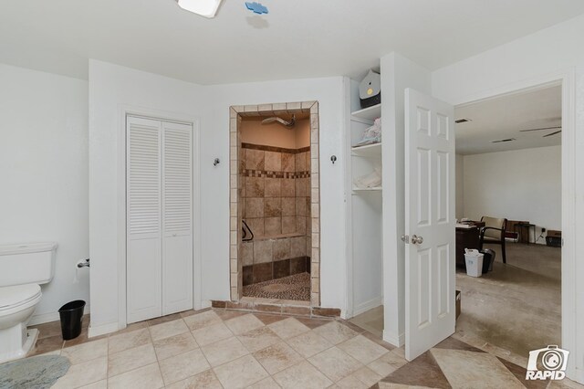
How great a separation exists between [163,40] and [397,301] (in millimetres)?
2791

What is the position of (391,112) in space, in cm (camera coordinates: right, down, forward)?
(83, -68, 223)

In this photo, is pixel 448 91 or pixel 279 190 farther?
pixel 279 190

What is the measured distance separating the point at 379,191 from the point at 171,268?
231 cm

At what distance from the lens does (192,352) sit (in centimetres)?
210

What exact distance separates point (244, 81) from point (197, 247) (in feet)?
5.94

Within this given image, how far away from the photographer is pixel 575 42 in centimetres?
177

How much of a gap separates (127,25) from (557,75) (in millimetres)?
3000

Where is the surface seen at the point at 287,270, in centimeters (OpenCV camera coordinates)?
(-6, 114, 402)

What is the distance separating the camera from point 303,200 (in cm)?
445

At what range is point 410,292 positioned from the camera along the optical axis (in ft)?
6.37

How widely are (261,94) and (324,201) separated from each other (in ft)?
4.27

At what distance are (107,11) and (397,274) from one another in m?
2.82

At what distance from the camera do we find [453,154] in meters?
2.36

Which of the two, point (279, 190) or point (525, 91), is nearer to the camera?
point (525, 91)

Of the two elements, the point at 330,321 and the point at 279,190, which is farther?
the point at 279,190

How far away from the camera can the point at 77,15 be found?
1.78 meters

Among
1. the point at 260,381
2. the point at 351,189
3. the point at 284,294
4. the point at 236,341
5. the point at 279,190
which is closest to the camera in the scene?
the point at 260,381

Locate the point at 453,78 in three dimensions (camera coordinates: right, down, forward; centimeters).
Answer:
(144, -103, 239)

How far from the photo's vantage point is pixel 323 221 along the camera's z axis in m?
2.73

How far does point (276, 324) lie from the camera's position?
2.54m

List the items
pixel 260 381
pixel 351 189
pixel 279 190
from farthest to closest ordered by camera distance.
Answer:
pixel 279 190
pixel 351 189
pixel 260 381

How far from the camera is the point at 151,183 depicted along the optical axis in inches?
103
